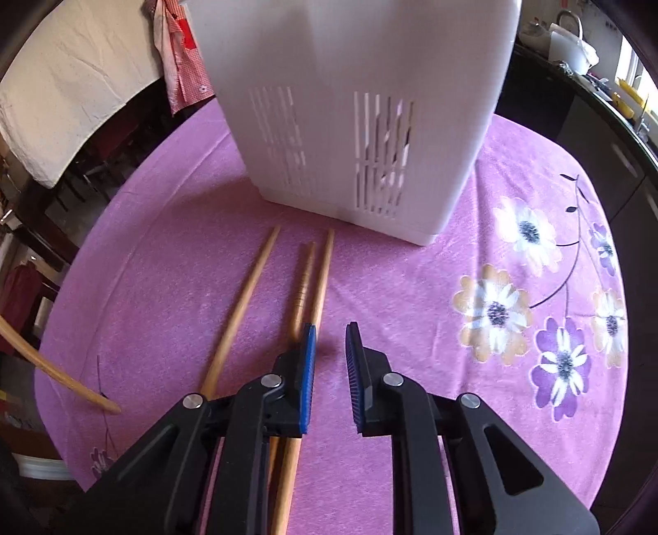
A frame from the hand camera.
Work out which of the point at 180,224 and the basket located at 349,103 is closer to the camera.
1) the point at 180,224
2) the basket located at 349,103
2) the basket located at 349,103
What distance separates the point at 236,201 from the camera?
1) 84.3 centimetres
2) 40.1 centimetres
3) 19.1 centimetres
3) 19.1 centimetres
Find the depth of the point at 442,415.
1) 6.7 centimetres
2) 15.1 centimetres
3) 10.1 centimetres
1) 6.7 centimetres
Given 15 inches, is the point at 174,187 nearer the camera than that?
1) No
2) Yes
2) Yes
